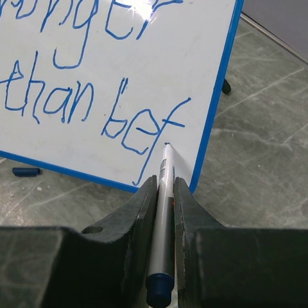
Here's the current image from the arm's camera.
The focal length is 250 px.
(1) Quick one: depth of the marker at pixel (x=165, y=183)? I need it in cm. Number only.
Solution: 14.4
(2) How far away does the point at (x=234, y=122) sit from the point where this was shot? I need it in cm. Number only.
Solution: 48.9
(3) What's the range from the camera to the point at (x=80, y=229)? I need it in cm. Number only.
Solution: 41.3
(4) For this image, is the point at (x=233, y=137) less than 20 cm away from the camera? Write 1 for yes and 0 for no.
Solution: 0
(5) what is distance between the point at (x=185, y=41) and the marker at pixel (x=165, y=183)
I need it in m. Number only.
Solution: 0.120
